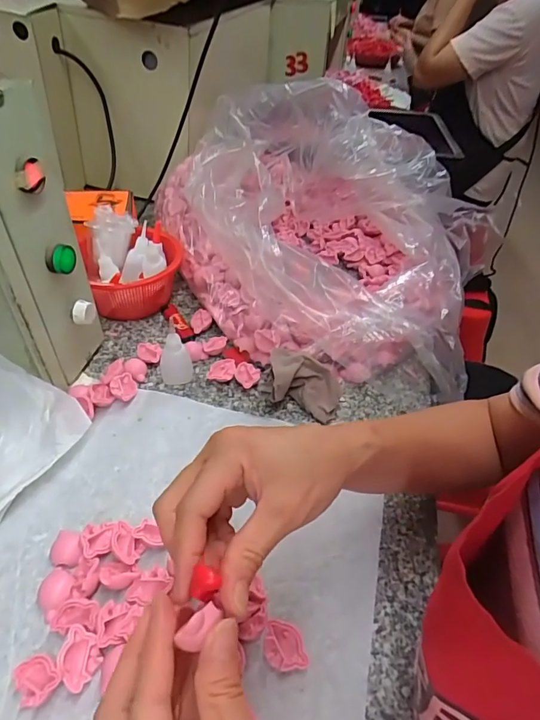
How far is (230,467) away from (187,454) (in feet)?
0.778

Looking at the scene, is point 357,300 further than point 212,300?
No

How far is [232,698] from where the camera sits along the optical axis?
0.618 feet

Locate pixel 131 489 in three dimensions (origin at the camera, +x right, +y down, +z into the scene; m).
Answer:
(-0.130, 0.122, 0.428)

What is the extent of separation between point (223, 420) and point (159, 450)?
7.4 centimetres

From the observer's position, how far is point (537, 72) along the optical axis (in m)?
1.224

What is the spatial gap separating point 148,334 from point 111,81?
47.3 centimetres

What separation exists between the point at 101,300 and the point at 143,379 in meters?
0.129

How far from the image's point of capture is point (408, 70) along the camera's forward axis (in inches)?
71.75

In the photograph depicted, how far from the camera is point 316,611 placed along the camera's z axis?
355mm

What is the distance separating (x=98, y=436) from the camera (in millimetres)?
461

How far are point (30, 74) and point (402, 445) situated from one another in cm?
81.4

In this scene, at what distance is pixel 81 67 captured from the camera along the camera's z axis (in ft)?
2.370

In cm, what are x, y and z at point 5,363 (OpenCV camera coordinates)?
(-25.7, 0.3, 44.3)

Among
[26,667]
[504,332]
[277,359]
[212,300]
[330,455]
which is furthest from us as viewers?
[504,332]

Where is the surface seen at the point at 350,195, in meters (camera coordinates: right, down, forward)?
(0.123, -0.249, 0.691)

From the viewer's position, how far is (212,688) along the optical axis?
0.191m

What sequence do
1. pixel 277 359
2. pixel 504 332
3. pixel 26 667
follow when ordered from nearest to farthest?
1. pixel 26 667
2. pixel 277 359
3. pixel 504 332

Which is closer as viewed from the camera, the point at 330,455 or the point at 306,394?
the point at 330,455

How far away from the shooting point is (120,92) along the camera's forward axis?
0.780m

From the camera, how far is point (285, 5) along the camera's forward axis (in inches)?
42.39

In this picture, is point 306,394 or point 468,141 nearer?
point 306,394

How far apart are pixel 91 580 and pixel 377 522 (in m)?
0.241
